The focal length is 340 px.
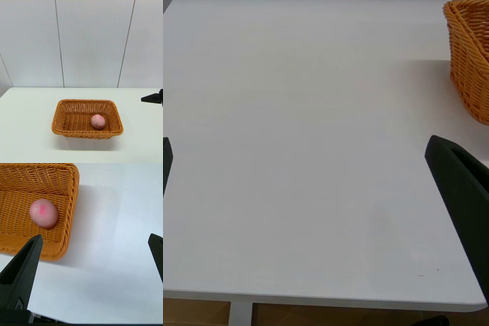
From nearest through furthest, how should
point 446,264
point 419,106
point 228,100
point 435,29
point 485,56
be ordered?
point 446,264, point 485,56, point 228,100, point 419,106, point 435,29

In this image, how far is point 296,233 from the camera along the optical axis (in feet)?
1.00

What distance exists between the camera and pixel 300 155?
1.213 feet

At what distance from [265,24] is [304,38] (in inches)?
3.06

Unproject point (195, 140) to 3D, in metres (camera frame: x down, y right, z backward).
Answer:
(-0.026, -0.147, -0.367)

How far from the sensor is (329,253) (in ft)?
0.97

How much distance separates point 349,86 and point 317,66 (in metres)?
0.06

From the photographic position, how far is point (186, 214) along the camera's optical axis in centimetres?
30.3

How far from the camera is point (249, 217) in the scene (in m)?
0.31

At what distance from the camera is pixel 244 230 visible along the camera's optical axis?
0.30 m

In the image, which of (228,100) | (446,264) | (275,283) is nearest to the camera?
(275,283)

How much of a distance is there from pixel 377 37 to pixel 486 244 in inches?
20.67

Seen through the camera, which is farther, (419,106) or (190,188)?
(419,106)

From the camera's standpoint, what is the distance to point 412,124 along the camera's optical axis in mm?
427

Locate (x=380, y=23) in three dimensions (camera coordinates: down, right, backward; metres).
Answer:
(-0.242, 0.091, -0.602)

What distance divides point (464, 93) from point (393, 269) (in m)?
0.26

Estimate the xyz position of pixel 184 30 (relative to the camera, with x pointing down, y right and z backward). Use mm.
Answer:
(-218, -232, -527)

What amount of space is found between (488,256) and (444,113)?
1.247 ft

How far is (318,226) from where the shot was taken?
31.4cm

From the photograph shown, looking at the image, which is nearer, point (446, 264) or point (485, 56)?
point (446, 264)

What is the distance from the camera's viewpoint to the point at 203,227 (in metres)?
0.30

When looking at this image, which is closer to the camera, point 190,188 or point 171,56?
point 190,188

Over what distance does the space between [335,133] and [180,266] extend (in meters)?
0.22
